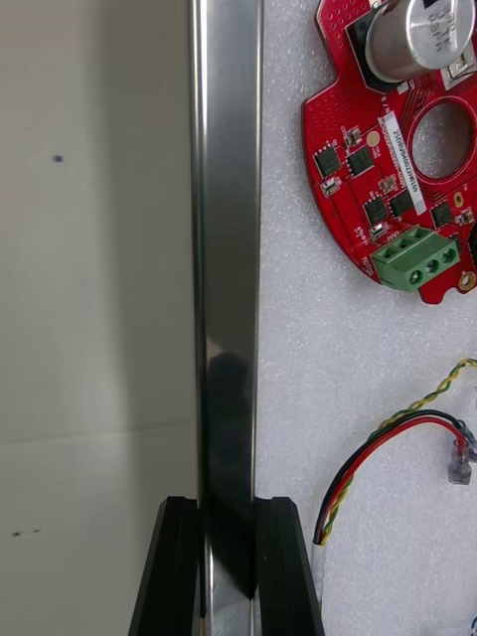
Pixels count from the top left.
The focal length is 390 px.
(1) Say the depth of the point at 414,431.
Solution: 16.4 cm
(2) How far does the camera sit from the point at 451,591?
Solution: 20.9 cm
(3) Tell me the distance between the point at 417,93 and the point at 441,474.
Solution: 15.7 cm
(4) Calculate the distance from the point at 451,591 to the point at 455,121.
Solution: 23.2 cm
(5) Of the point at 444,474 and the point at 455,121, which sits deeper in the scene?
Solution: the point at 444,474
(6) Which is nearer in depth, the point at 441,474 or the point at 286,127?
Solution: the point at 286,127
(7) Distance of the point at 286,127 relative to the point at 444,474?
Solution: 16.5 cm
